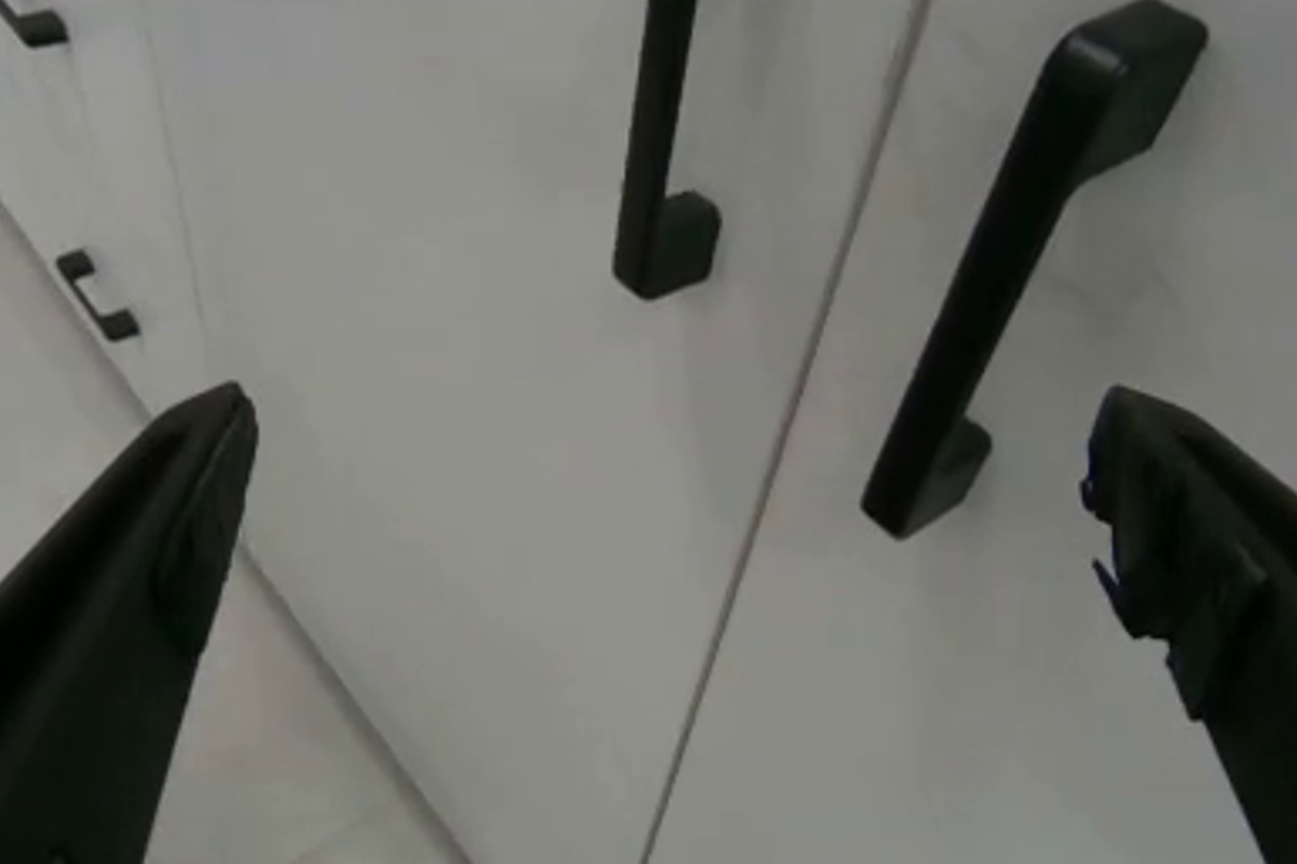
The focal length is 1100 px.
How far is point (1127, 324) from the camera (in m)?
0.171
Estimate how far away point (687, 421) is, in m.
0.281
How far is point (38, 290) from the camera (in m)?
1.064
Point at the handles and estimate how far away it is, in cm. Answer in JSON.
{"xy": [1013, 267], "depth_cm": 15.4}
